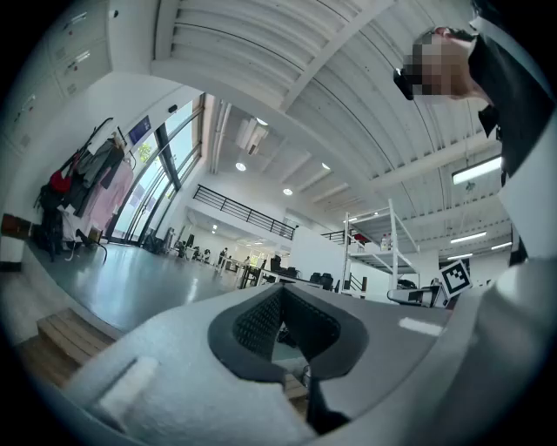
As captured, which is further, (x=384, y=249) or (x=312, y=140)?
(x=312, y=140)

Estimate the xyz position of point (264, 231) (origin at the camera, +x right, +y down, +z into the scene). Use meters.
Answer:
(-0.950, 0.688, 7.421)

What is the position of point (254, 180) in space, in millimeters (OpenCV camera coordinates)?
(-1574, -2310, 7644)

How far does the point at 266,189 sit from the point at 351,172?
21.263 feet

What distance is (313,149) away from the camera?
1.65 metres

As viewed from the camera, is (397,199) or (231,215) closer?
(397,199)

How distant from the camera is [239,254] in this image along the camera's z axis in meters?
7.25

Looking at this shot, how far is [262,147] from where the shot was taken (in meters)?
5.99

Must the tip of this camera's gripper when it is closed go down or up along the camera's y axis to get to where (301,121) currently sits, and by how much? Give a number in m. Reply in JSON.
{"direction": "up", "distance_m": 1.339}

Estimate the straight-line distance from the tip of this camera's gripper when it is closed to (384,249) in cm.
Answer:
151.8

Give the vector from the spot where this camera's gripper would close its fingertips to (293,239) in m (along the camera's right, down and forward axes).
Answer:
(0.800, 1.250, 8.034)

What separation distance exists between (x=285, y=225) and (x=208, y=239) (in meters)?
4.60

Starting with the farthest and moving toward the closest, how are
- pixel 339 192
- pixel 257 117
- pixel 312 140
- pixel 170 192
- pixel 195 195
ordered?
pixel 339 192 → pixel 195 195 → pixel 170 192 → pixel 312 140 → pixel 257 117

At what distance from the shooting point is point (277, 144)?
5701 millimetres

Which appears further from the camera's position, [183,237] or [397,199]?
[183,237]

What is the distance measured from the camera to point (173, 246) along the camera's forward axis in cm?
543.8

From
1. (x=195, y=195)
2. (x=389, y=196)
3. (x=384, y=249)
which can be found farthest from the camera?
(x=195, y=195)

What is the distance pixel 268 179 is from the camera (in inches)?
318.96

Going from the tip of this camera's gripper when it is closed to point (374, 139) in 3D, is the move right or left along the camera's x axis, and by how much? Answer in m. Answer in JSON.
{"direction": "right", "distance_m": 1.287}

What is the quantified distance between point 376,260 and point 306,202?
7.75m

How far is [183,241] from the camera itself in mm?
6213

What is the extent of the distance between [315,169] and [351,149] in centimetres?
533.2

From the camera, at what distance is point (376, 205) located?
2.37 meters

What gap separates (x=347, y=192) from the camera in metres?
7.18

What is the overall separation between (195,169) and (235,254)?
489.8 cm

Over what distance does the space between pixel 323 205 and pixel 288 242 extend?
3677mm

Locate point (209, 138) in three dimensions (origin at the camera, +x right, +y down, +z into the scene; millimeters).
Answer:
(-2807, -3189, 4325)
